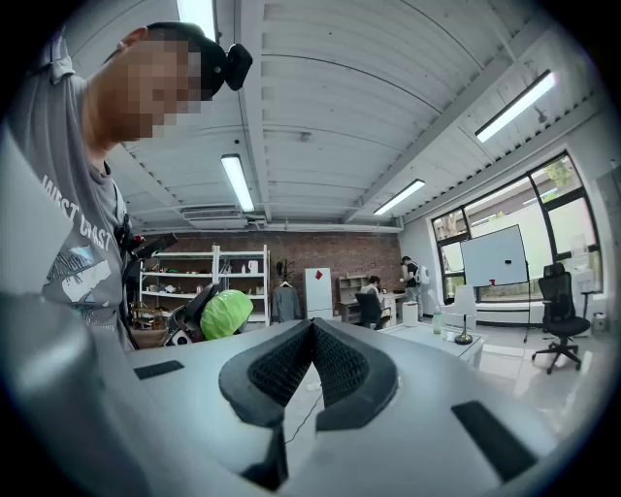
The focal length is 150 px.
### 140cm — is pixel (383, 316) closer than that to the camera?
No.

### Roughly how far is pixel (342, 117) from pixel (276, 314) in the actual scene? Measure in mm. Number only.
3144

